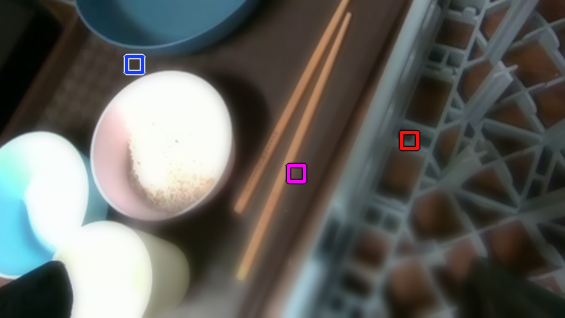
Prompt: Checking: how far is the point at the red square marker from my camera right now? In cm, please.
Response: About 30.8 cm

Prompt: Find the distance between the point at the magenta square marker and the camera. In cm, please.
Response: About 32.1 cm

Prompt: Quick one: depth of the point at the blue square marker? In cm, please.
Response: About 38.1 cm

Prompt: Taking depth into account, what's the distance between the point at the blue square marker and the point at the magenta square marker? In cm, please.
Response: About 19.9 cm

